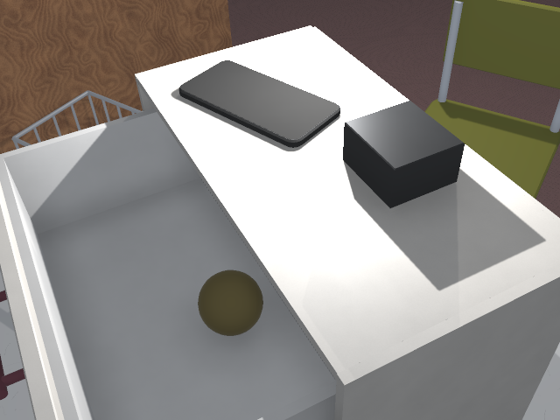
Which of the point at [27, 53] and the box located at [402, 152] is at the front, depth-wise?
the box located at [402, 152]
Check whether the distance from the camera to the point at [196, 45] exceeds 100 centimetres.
yes
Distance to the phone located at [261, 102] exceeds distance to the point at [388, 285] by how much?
14.9 centimetres
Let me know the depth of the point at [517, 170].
181.0 centimetres
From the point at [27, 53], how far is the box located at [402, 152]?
111.4 centimetres
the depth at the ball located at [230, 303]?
49.3 centimetres
